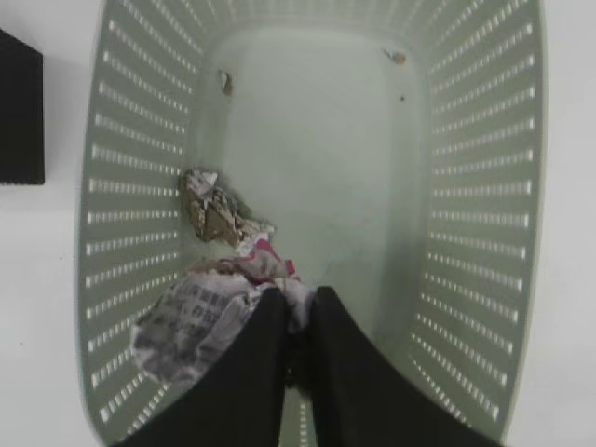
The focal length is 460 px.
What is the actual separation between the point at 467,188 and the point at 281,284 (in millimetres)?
122

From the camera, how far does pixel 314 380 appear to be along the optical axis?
0.11 metres

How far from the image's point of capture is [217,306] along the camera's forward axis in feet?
0.37

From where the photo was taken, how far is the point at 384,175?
24.6cm

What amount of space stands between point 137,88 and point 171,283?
0.10 meters

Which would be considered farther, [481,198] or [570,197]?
[570,197]

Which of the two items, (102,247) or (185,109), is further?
(185,109)

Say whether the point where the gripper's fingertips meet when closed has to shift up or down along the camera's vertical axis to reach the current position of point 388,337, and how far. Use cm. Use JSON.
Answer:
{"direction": "down", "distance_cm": 4.4}

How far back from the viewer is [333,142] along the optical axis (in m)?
0.25

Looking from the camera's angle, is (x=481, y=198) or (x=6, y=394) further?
(x=6, y=394)

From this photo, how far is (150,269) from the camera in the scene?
0.687 feet

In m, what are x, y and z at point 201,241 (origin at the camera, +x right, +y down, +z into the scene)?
(-0.052, 0.019, 0.241)

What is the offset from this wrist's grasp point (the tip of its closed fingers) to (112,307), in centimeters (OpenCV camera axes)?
(-7.0, 1.3, 5.4)

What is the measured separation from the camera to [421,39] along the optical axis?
235 mm

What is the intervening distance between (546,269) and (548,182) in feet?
0.15

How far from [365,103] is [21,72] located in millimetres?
173

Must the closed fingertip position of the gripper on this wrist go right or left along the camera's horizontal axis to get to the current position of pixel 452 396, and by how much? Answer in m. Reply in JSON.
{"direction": "right", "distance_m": 0.063}

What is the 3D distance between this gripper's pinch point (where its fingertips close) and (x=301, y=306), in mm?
9

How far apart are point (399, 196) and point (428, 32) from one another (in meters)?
0.08

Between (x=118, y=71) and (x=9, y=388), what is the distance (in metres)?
0.19

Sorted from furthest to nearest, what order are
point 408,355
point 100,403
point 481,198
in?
point 408,355, point 481,198, point 100,403

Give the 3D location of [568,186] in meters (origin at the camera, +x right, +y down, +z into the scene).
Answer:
(0.142, -0.010, 0.244)

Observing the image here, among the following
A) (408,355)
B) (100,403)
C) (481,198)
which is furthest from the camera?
(408,355)

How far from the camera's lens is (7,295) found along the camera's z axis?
24.6 centimetres

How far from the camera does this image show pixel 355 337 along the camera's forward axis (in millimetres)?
92

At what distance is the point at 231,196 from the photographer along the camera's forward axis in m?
0.24

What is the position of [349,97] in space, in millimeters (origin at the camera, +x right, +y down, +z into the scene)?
(27, -58, 246)
